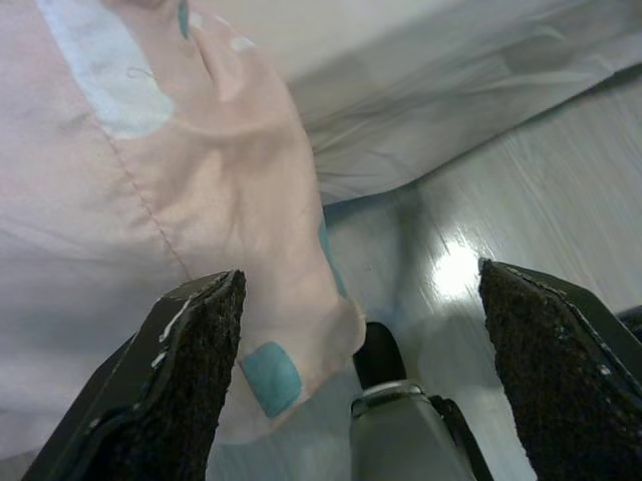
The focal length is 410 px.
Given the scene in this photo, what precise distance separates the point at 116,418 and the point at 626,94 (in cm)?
81.8

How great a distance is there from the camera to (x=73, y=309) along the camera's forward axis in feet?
0.417

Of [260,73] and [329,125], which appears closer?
[260,73]

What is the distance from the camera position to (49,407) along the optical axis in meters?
0.144

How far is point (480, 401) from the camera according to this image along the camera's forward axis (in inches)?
24.10

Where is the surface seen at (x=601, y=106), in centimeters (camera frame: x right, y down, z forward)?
(44.0, -21.8, 64.3)

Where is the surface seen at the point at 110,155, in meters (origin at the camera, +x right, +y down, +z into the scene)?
(-0.062, -0.026, 0.118)

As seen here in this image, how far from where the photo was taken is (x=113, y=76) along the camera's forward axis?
122mm

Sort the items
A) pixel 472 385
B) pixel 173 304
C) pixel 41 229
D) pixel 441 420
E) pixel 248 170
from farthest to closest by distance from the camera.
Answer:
1. pixel 472 385
2. pixel 441 420
3. pixel 248 170
4. pixel 41 229
5. pixel 173 304

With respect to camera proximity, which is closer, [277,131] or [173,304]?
[173,304]

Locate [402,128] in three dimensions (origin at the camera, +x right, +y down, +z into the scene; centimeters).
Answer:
(6.5, -9.6, 34.1)

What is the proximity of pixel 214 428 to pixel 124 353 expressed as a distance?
31mm

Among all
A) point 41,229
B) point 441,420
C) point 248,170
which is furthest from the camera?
point 441,420

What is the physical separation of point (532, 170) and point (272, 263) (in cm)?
60.3

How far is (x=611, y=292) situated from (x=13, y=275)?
2.374 ft

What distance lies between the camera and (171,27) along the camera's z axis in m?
0.153

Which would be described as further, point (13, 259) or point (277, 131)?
point (277, 131)

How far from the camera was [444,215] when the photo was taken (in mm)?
636

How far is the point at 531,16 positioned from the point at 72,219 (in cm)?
30.5

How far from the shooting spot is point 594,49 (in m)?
0.374

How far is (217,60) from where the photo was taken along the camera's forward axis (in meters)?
0.184

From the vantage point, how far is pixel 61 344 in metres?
0.133

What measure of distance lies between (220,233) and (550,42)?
1.072ft
